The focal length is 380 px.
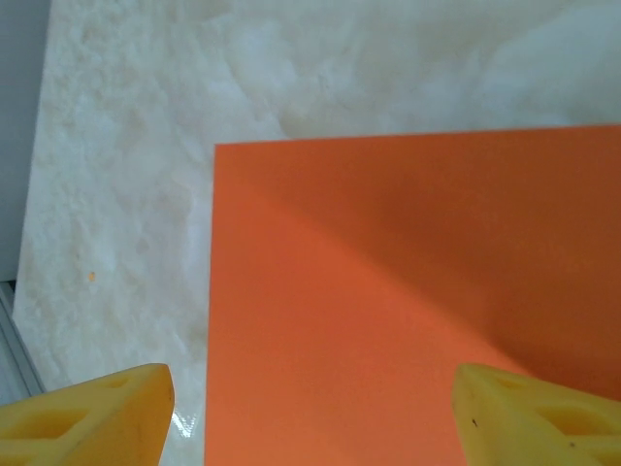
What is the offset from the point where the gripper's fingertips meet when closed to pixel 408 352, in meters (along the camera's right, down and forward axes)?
(0.029, 0.000, 0.023)

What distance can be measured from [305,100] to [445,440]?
0.402 feet

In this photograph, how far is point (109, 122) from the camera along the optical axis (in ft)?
0.78

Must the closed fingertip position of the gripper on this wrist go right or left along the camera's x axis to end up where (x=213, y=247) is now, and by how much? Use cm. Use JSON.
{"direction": "left", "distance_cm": 4.4}

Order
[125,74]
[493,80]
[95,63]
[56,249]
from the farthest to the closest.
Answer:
[56,249], [95,63], [125,74], [493,80]

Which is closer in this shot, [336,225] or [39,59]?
[336,225]

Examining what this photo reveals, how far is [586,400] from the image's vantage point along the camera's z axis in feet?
0.23

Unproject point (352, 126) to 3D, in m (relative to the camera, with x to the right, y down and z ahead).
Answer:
(0.014, -0.038, 0.131)

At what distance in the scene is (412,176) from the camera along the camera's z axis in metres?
0.11

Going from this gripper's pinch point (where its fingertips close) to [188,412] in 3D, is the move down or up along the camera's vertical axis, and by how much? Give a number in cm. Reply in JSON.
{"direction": "down", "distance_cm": 5.7}

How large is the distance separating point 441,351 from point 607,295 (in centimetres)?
4.3

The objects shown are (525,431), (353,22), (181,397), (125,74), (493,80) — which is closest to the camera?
(525,431)

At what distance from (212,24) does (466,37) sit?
119mm

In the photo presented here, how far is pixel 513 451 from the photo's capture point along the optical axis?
0.218 feet

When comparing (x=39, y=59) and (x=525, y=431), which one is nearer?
(x=525, y=431)

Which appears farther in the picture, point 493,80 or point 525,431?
point 493,80

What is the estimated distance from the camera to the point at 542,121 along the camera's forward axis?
0.315ft

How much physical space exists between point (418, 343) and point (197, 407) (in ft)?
0.44

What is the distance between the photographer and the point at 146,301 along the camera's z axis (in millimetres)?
221

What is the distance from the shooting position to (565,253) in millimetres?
91

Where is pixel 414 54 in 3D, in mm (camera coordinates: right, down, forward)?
(32, -56, 116)

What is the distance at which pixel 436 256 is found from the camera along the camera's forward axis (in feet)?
0.36

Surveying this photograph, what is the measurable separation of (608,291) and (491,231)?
0.03 m

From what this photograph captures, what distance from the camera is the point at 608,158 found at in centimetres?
8.5

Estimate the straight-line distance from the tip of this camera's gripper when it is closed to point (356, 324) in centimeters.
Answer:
3.7

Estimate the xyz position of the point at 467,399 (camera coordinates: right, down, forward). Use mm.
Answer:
(35, 36, 85)

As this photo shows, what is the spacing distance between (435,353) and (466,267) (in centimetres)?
2.7
